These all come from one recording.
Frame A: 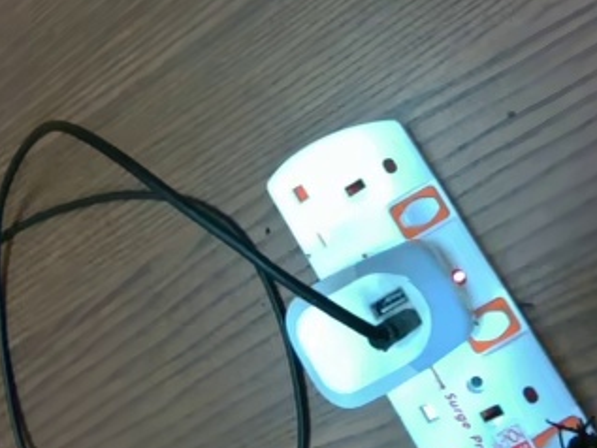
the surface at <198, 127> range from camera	31.8 cm
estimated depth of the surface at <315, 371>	24.5 cm
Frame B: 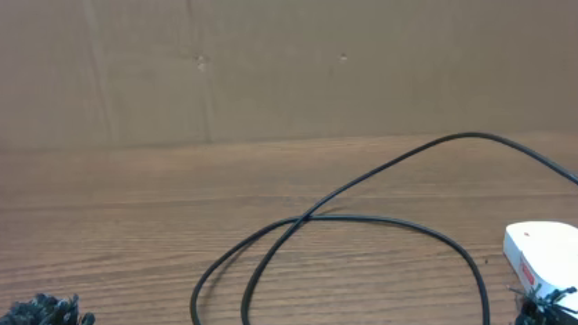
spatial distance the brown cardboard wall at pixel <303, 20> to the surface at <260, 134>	17.2 cm
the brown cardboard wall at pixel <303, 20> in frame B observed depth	57.2 cm
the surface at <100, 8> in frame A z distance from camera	33.6 cm
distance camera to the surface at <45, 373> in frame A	35.2 cm
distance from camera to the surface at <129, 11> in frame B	58.7 cm
